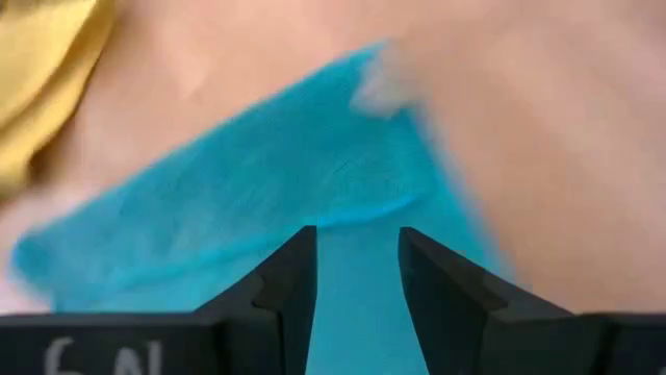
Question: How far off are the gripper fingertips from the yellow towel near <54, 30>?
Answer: approximately 29.4 centimeters

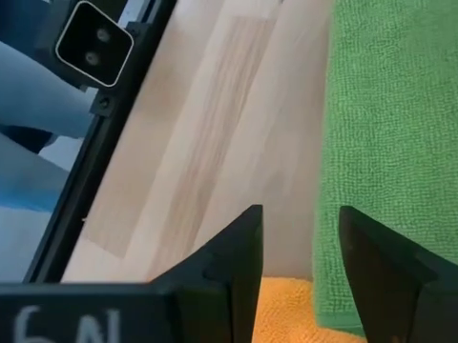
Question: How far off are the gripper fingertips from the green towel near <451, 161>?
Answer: approximately 6.6 centimeters

